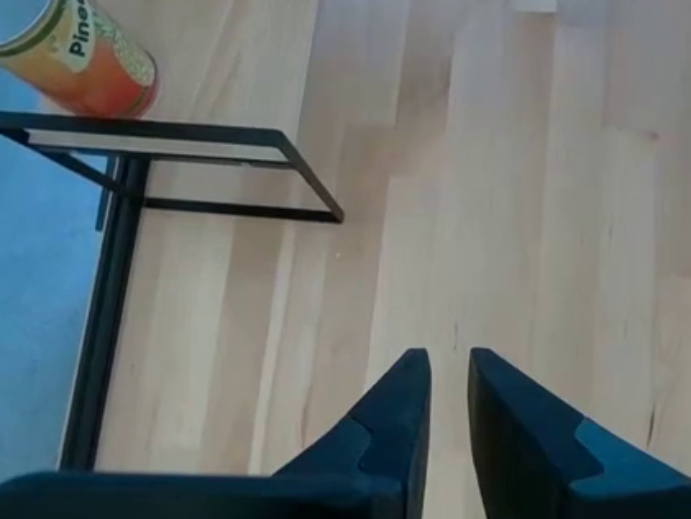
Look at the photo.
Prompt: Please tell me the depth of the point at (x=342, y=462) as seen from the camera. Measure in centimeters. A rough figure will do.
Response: 6

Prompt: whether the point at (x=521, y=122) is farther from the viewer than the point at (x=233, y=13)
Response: yes

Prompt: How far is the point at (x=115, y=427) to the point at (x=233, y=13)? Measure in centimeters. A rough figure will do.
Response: 37

